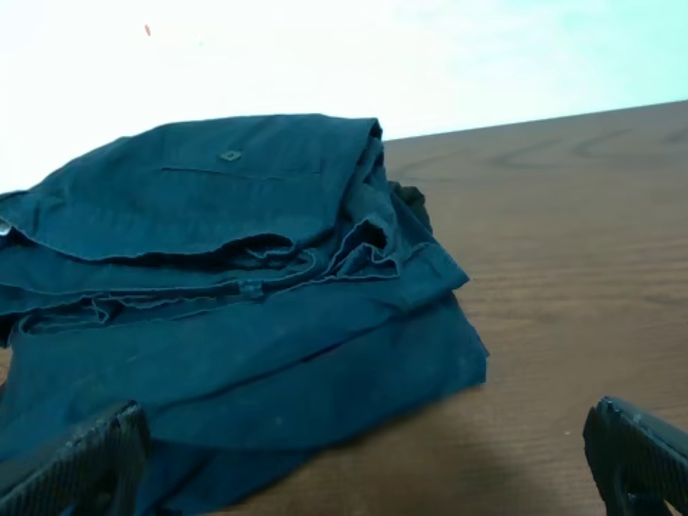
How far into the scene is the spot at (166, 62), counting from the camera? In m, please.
0.529m.
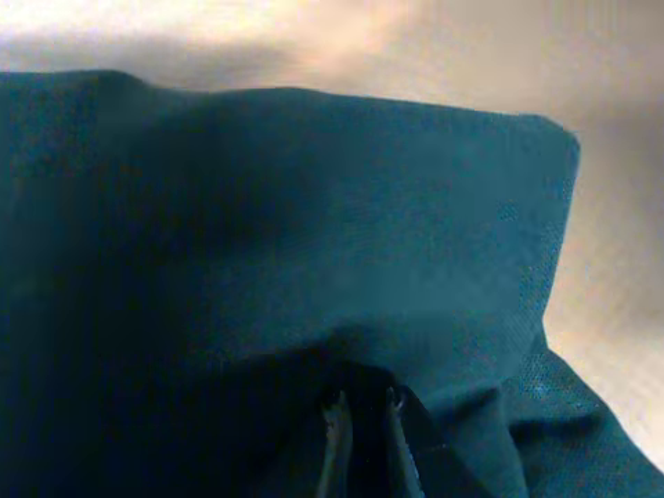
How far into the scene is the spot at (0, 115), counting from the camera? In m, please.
0.139m.
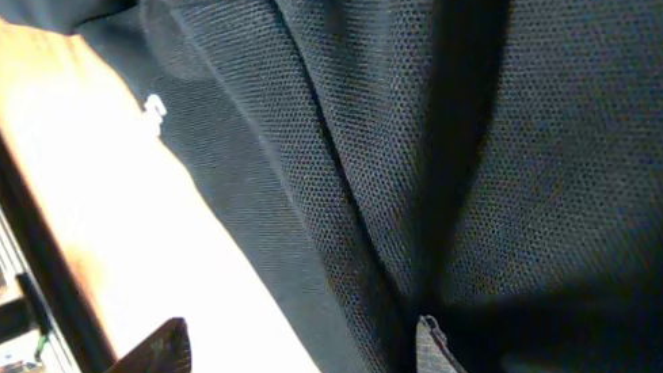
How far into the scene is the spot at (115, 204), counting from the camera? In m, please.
0.213m.
